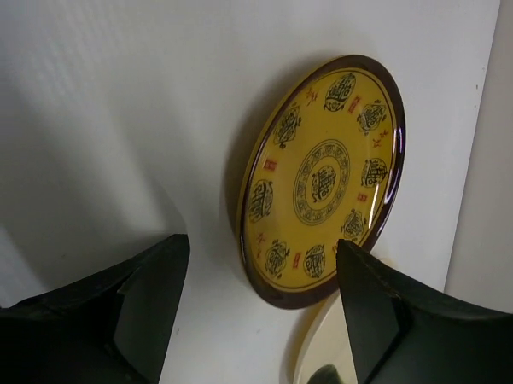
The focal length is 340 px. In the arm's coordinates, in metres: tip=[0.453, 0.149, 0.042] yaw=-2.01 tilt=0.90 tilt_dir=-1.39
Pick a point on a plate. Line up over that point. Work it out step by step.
Plate: at (321, 179)
Spot straight below the gripper: (237, 233)
Offset right in the picture ~ 0.069 m
Offset up in the picture ~ 0.010 m
Picture right, in the arm's axes = (cos(yaw), sin(yaw)) = (cos(-2.01), sin(-2.01)) = (-0.425, -0.905)
Picture up, in the arm's axes = (-sin(yaw), cos(yaw)) = (0.905, -0.425)
Move = offset right * picture right + offset up * picture up = 0.069 * (-0.425, -0.905) + 0.010 * (0.905, -0.425) = (-0.020, -0.067) m
Target = tip + move = (0.453, 0.149) + (-0.020, -0.067) = (0.433, 0.082) m
Distance to move = sqrt((-0.020)**2 + (-0.067)**2) = 0.070 m
Already lined up (within 0.02 m)? 0.070 >= 0.02, so no
